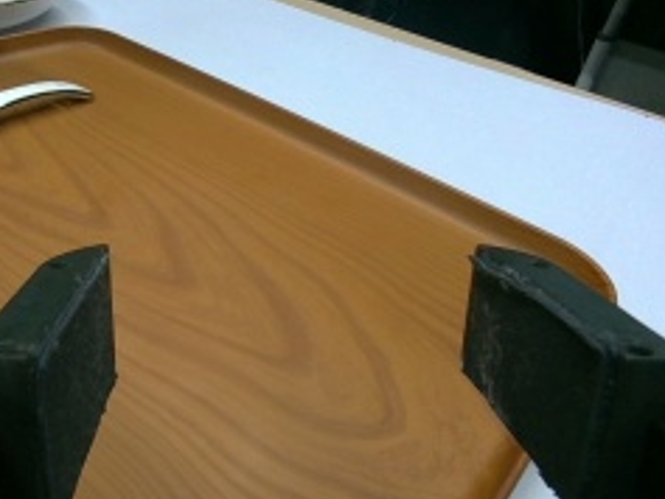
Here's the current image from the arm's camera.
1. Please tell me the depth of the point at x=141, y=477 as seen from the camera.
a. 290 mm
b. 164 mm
b
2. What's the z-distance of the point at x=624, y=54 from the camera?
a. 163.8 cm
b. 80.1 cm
a
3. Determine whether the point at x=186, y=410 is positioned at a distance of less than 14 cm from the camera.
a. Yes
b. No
b
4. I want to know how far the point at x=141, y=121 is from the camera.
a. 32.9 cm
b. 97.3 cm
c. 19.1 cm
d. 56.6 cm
a
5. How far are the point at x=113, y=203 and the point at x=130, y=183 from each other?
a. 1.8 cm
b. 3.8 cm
a
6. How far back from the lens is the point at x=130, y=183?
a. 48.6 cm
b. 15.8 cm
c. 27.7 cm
c
